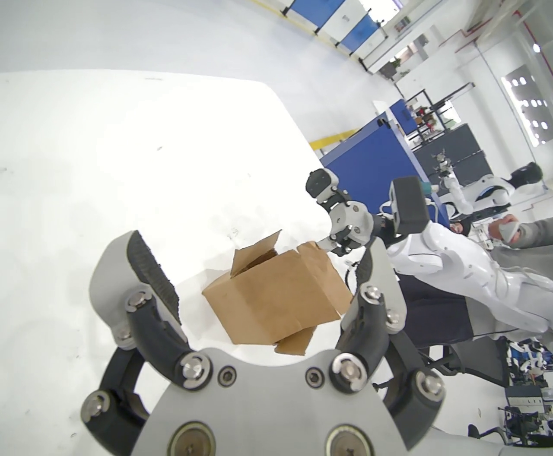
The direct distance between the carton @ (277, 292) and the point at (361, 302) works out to 5.6 inches.
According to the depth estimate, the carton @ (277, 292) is 8.6 inches from the camera.
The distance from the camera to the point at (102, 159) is 9.6 inches.
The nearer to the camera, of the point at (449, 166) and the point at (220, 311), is the point at (220, 311).
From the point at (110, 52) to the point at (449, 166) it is 107.6 inches.
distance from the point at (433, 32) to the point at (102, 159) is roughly 318.1 inches
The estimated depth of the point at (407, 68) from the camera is 210.5 inches.
